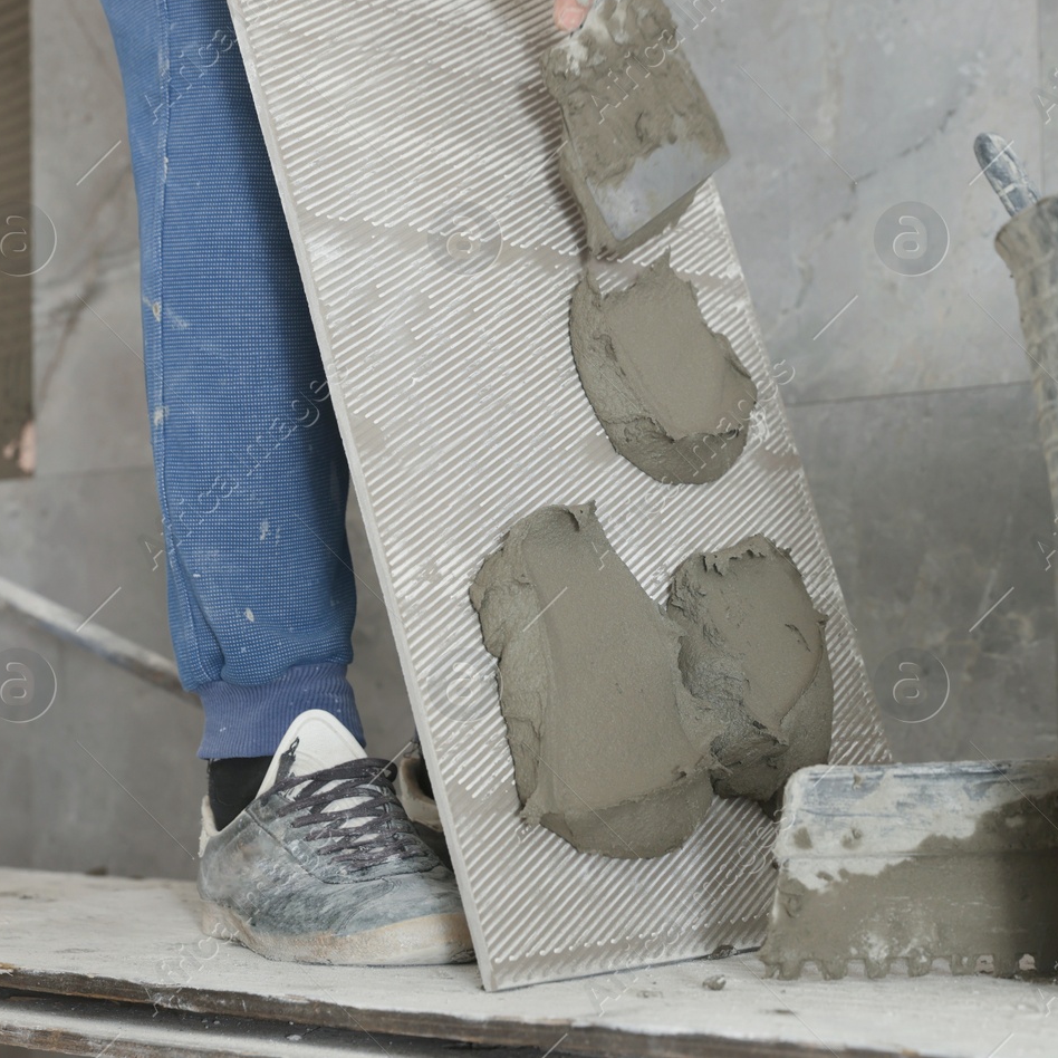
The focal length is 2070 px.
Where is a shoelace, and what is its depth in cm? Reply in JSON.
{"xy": [354, 814], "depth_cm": 142.1}
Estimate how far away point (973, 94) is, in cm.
189.1
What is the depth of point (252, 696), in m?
1.48
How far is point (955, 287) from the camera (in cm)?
188.4
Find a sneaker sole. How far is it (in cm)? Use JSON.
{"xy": [349, 948], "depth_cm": 138.0}
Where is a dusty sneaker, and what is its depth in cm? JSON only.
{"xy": [328, 864], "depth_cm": 139.6}
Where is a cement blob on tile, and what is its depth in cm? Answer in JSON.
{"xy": [589, 691], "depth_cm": 140.0}
